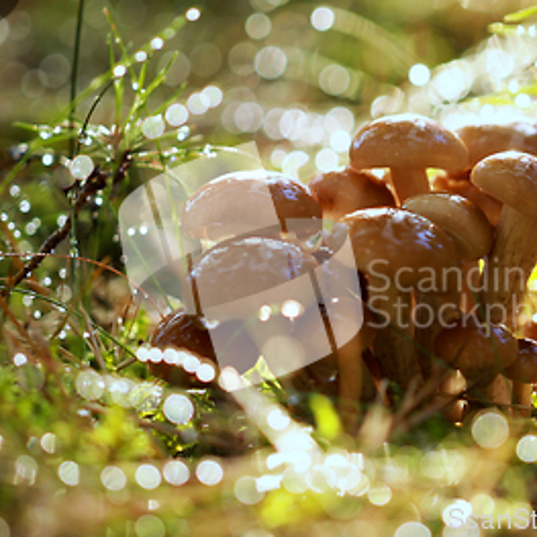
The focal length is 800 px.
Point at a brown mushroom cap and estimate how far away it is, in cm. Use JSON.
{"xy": [246, 205], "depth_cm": 26.4}
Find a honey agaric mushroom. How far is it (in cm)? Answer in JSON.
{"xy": [397, 276], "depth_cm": 25.2}
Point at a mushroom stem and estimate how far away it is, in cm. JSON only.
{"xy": [511, 264], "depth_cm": 30.5}
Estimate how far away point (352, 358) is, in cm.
25.9
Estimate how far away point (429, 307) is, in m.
0.284
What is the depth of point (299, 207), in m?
0.267
